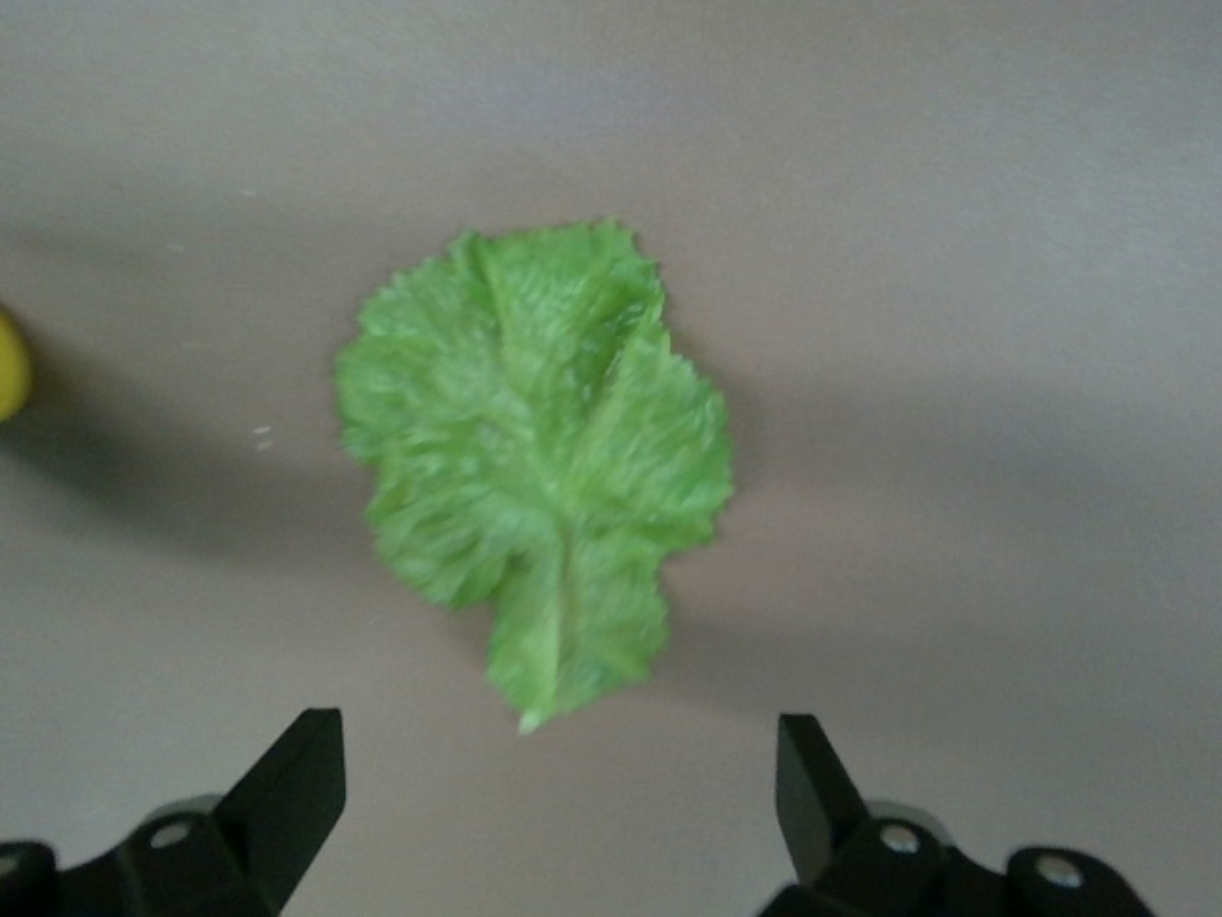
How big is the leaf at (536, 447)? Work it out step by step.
Actual span ~ 14.7 cm
Opposite edges: (442, 259), (647, 670)
Apparent span = sqrt((647 - 442)**2 + (670 - 259)**2) = 459 px
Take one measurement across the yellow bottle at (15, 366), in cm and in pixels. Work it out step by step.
Actual span ~ 2.8 cm
Opposite edges: (15, 327), (15, 413)
Apparent span = 413 - 327 = 86 px
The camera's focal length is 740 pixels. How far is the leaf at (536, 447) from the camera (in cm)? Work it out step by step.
Distance from the camera = focal length * actual span / apparent span = 740 * 14.7 / 459 = 23.7 cm
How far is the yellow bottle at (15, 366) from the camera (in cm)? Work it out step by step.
Distance from the camera = focal length * actual span / apparent span = 740 * 2.8 / 86 = 24.1 cm
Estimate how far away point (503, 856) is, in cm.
29.4
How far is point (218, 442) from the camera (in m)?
0.243
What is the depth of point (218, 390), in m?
0.237
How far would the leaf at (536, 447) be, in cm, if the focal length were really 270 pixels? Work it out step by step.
Distance from the camera = focal length * actual span / apparent span = 270 * 14.7 / 459 = 8.6 cm
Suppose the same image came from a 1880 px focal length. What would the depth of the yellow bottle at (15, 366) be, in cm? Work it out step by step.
Distance from the camera = focal length * actual span / apparent span = 1880 * 2.8 / 86 = 61.2 cm
